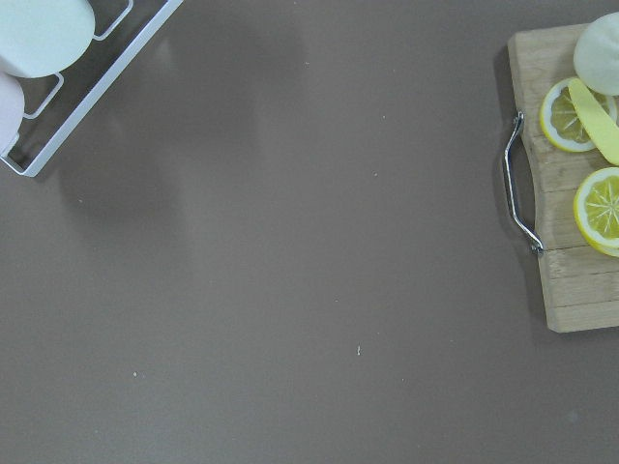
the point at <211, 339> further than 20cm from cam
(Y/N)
Y
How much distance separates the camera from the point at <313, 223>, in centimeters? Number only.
37.4
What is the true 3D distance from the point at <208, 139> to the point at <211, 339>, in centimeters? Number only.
16.8
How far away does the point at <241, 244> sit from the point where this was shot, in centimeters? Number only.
37.7
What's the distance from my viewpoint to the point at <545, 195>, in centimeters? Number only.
35.1
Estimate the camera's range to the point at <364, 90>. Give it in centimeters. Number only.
37.5
